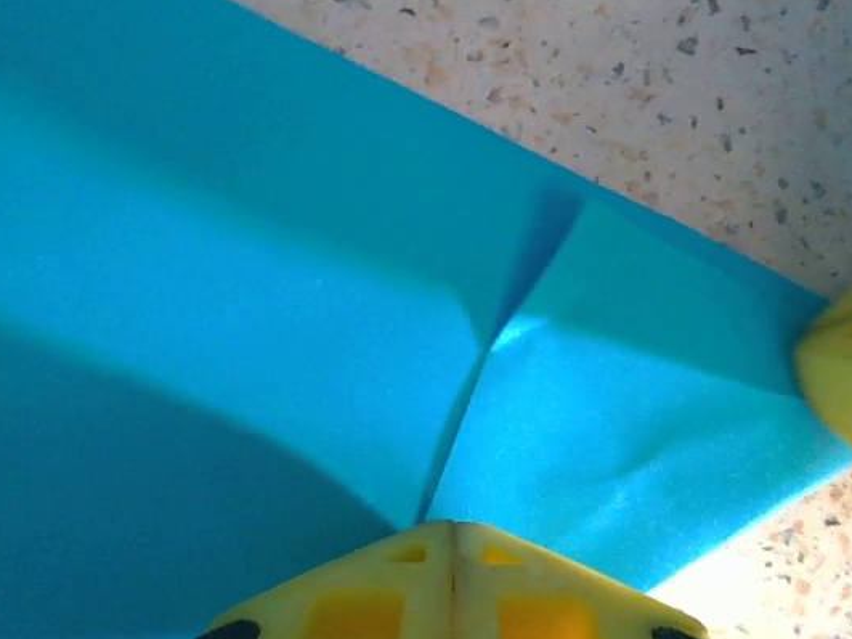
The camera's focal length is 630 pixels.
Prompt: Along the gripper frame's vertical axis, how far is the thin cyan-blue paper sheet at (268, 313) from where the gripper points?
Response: up by 1.3 in

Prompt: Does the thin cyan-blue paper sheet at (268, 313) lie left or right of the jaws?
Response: left

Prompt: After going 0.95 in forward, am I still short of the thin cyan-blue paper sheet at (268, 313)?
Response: nope

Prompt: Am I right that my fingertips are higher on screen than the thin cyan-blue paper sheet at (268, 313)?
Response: nope

